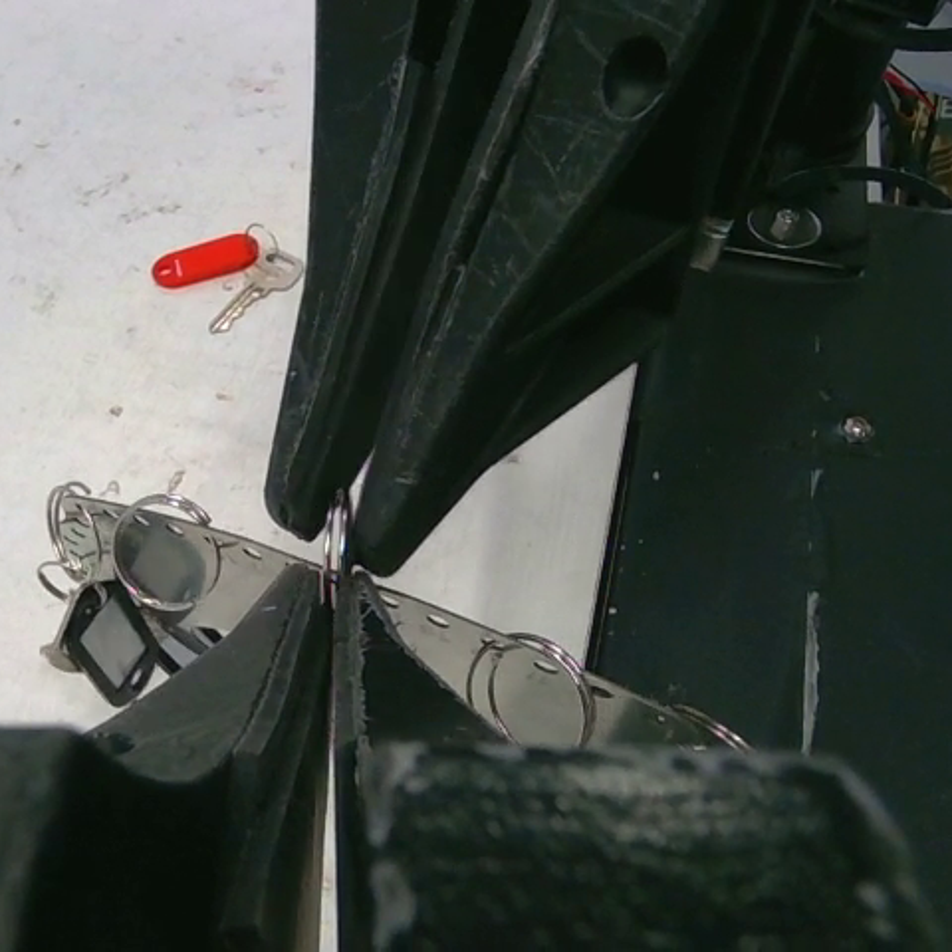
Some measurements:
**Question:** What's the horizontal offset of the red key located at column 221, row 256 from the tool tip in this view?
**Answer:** Left: 6.0 cm.

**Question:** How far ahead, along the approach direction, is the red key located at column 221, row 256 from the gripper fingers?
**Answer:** 23.9 cm.

